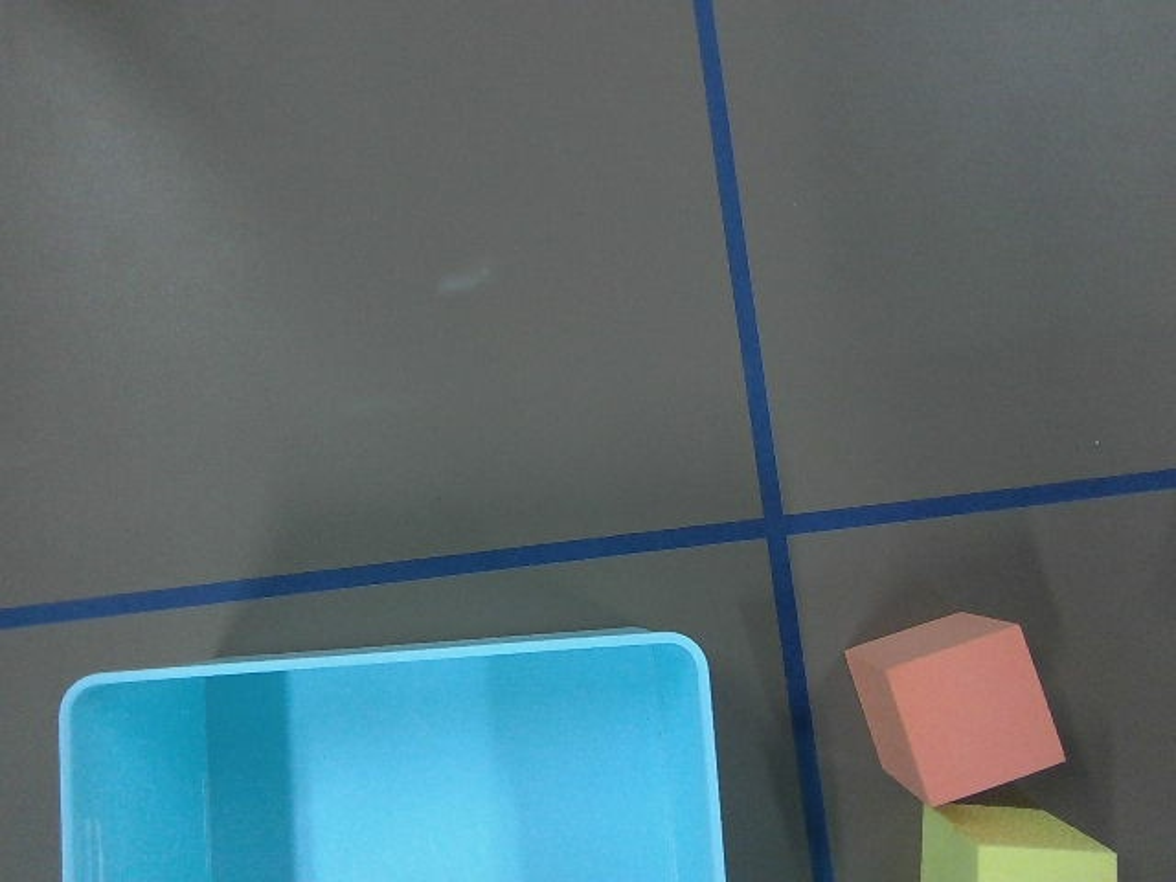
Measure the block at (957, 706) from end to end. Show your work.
True size ≈ 8.0 cm
Edges: (871, 735), (1036, 680)
Apparent size = √((1036 - 871)² + (735 - 680)²) = 174 px
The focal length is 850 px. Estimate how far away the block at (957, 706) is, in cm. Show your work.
Depth = focal length · true size / apparent size = 850 · 8.0 / 174 = 39.1 cm
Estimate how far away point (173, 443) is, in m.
0.426
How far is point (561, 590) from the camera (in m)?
0.422
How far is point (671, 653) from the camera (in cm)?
35.7
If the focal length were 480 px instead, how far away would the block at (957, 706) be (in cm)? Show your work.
Depth = focal length · true size / apparent size = 480 · 8.0 / 174 = 22.1 cm
